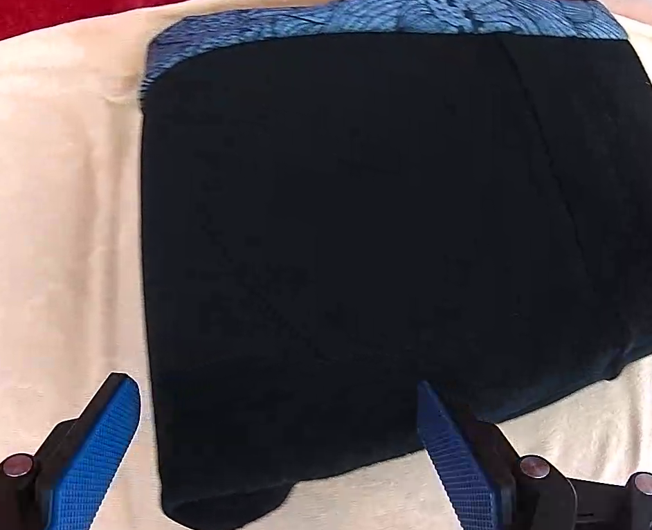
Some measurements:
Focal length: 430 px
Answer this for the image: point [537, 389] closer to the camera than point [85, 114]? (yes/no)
yes
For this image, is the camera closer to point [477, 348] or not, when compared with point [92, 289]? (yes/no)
yes
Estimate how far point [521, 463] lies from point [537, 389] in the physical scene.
approx. 71 mm
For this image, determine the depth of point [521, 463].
approx. 75 mm
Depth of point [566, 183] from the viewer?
approx. 155 mm
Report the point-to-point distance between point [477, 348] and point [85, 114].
approx. 257 mm
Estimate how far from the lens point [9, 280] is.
approx. 199 mm
